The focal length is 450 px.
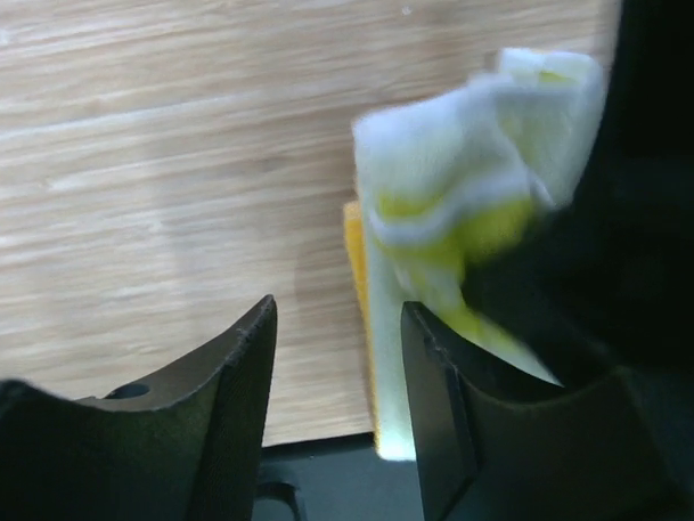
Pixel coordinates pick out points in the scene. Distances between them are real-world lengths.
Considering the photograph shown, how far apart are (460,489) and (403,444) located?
8.9 cm

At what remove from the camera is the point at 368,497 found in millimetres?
190

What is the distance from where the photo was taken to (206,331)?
0.577 feet

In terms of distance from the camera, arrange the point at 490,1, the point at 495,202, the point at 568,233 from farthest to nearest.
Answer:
the point at 490,1 → the point at 495,202 → the point at 568,233

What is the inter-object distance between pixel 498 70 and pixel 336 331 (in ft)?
0.37

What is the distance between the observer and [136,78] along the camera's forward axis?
0.15 meters

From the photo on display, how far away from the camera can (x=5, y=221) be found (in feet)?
0.54

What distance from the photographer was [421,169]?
0.12m

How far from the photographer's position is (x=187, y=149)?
0.527 ft

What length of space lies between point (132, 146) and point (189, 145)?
2.0 centimetres

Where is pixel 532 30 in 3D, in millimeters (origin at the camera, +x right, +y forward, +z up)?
(65, 153, 80)

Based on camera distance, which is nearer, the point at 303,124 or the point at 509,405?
the point at 509,405

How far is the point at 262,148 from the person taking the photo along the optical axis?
16.1 cm

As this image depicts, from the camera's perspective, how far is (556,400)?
0.04 metres

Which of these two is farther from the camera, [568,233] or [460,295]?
[460,295]

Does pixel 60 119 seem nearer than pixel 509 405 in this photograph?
No

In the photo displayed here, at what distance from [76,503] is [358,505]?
0.562ft

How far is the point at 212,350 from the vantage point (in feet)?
0.33

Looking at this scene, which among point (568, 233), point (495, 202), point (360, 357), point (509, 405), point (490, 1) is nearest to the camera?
point (509, 405)

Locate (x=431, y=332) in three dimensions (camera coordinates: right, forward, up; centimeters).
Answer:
(2.1, 11.3, -1.8)

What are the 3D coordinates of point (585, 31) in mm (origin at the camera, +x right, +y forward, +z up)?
(83, 153, 80)

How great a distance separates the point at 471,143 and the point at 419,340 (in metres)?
0.05

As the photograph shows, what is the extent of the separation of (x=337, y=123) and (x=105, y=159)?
8.5cm
